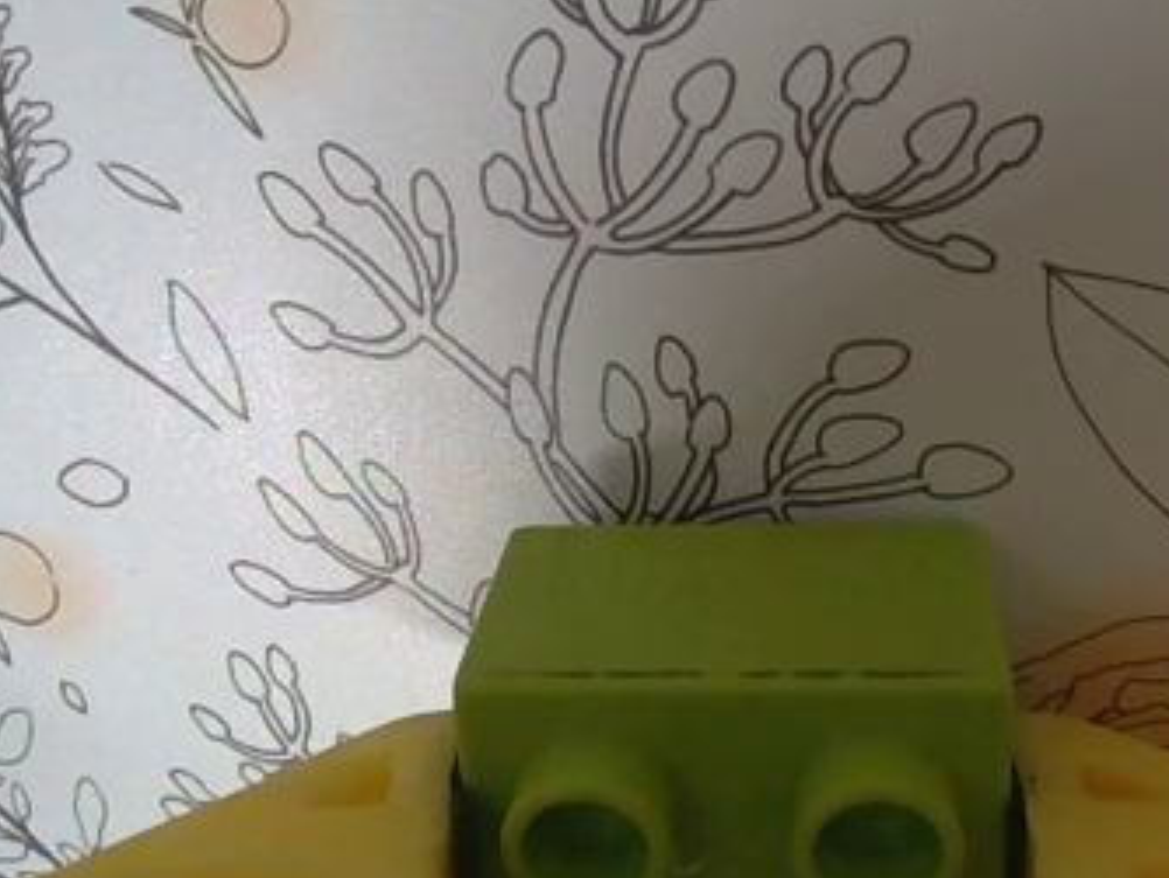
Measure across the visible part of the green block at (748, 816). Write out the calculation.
Actual size: about 3.1 cm
Opposite edges: (467, 816), (1006, 816)
Size in the image = 1006 - 467 = 539 px
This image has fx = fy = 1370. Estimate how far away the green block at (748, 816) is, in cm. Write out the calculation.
Distance = focal length * actual size / size in the image = 1370 * 3.1 / 539 = 7.9 cm
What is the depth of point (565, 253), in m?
0.09
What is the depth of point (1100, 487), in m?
0.09
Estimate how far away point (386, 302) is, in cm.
9.8
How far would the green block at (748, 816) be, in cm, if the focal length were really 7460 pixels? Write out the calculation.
Distance = focal length * actual size / size in the image = 7460 * 3.1 / 539 = 42.9 cm
